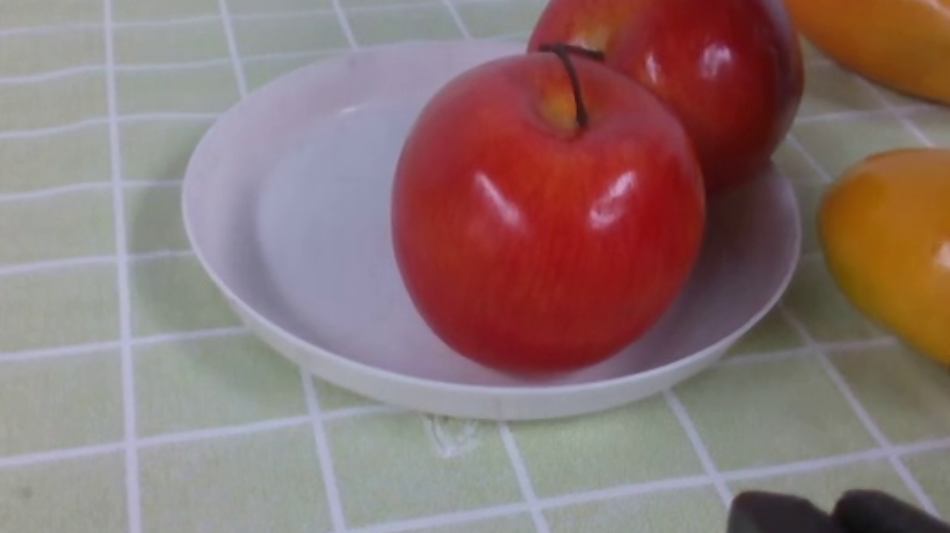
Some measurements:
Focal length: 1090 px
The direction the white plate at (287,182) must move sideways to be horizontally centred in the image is right.
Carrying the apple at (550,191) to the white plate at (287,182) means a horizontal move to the left in the frame.
